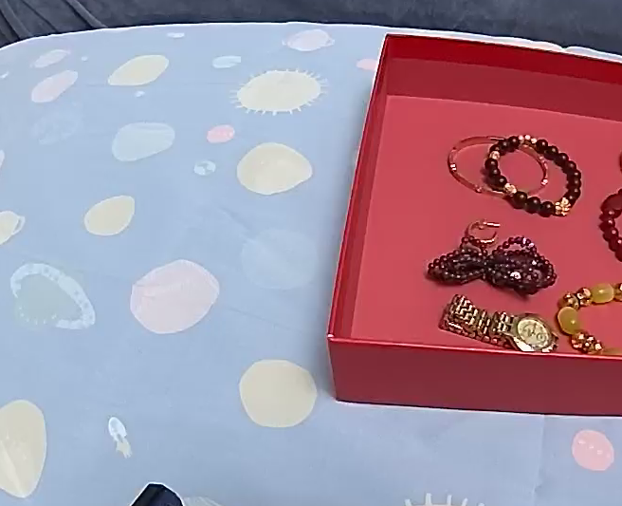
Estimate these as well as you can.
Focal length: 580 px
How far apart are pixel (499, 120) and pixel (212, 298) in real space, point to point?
About 22.5 centimetres apart.
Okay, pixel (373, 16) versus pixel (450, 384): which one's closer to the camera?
Pixel (450, 384) is nearer.
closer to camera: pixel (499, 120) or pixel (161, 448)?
Pixel (161, 448) sits closer.
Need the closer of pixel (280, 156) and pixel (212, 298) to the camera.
Looks like pixel (212, 298).
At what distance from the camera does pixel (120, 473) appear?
It's roughly 23.1 centimetres from the lens.
